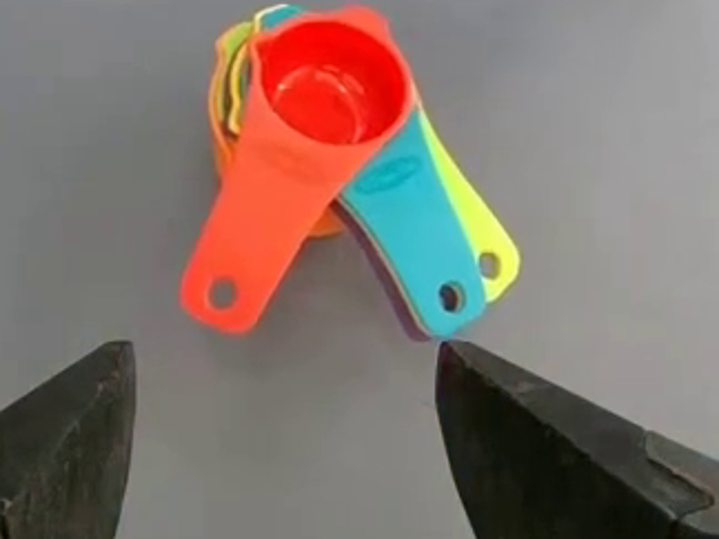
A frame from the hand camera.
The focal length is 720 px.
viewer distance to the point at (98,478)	0.082 m
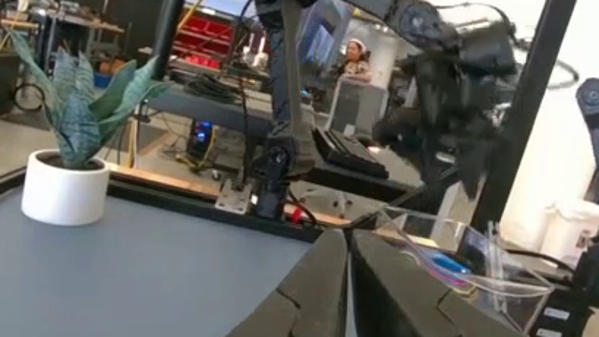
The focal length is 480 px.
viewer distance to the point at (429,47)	0.627 m
